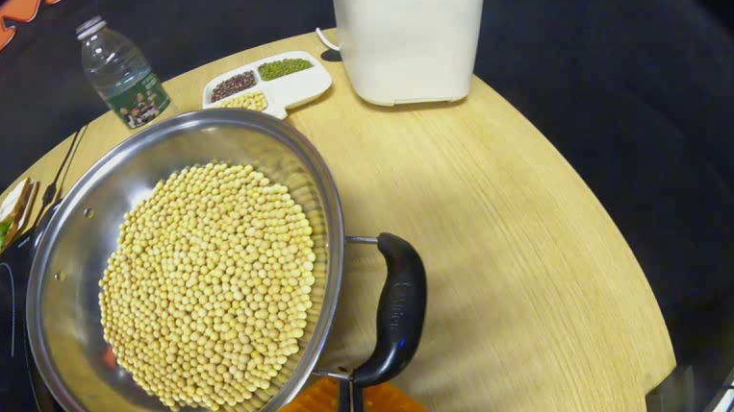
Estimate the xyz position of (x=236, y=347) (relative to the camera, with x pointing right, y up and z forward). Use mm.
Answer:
(-83, -100, 164)

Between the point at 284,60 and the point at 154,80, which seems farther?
the point at 284,60

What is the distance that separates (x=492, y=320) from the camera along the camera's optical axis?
0.582ft

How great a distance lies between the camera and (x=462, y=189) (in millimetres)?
241

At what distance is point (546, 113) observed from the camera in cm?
58.2

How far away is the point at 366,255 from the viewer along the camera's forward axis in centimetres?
21.2

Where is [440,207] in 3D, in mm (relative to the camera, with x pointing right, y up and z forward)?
(56, -1, 232)

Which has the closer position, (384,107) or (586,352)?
(586,352)

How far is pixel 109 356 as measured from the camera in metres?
0.153

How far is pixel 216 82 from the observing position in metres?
0.381

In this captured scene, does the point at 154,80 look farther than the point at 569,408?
Yes

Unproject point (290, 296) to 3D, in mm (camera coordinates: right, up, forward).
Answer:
(-49, -65, 186)

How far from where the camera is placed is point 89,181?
208 millimetres

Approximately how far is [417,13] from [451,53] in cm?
5.5

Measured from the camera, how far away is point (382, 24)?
8.57 inches

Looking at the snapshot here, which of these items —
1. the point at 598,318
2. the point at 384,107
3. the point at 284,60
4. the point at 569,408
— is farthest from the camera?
the point at 284,60

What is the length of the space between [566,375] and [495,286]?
9.3 cm

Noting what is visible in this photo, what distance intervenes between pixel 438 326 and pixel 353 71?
272 mm

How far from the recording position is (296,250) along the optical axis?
0.205 metres

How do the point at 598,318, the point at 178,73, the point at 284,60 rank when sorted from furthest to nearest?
1. the point at 178,73
2. the point at 284,60
3. the point at 598,318

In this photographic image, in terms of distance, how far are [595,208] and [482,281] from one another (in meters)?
0.144

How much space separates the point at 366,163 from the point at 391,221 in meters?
0.068

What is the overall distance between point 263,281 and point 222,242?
0.170ft
